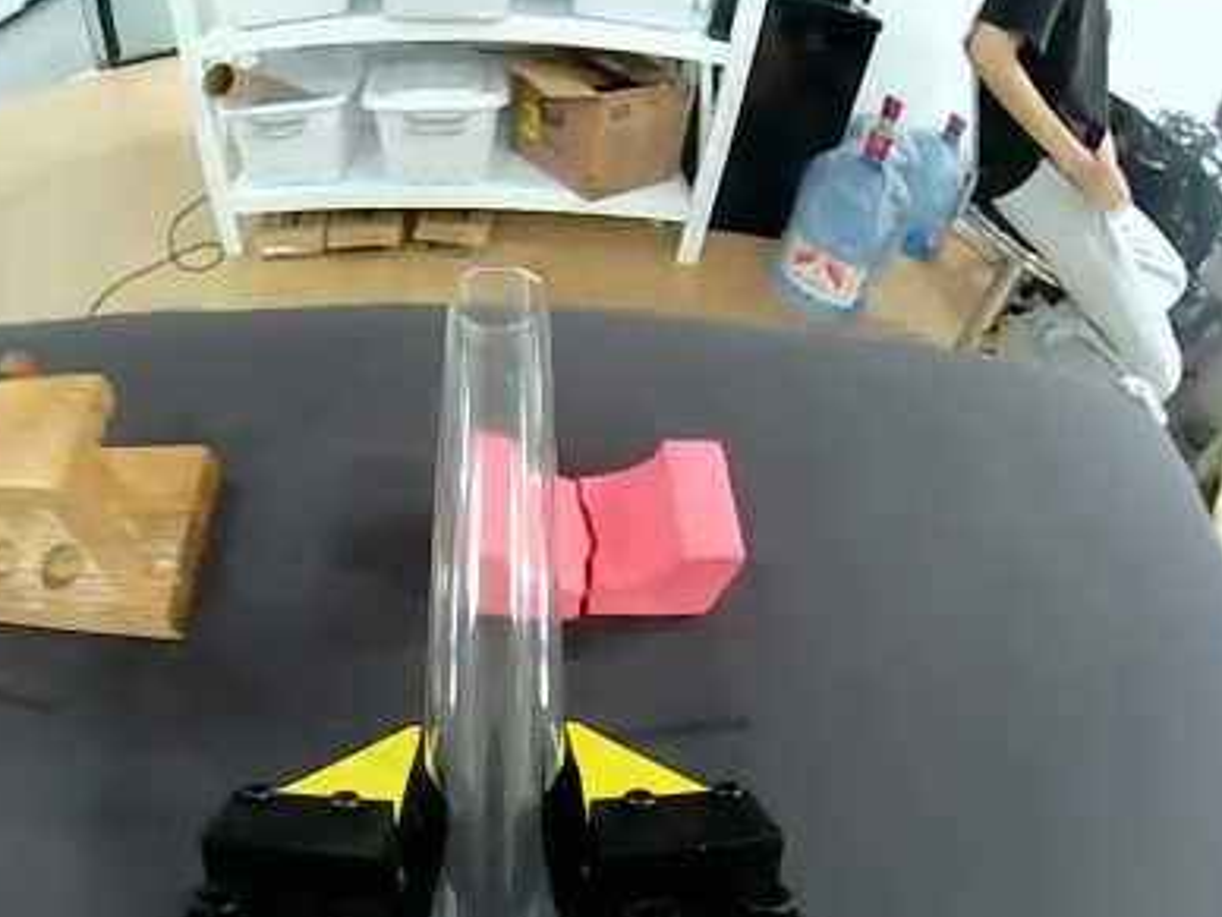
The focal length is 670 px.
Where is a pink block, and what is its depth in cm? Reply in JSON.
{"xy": [662, 515], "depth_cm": 18.8}
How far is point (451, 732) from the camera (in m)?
0.10
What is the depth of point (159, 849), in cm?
15.3
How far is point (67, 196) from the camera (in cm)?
170.7
